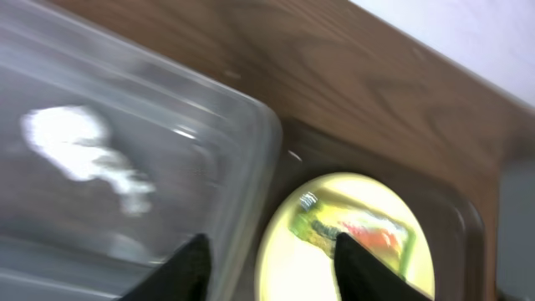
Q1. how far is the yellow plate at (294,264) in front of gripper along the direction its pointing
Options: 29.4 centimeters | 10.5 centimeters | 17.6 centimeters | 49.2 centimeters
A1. 10.5 centimeters

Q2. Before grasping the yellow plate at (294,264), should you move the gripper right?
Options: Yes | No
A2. Yes

